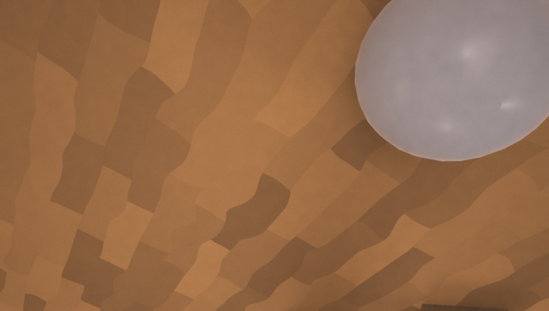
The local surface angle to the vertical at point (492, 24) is 53 degrees.
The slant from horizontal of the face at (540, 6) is 50 degrees.
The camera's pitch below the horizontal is 57 degrees.
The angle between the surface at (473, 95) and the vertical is 80 degrees.
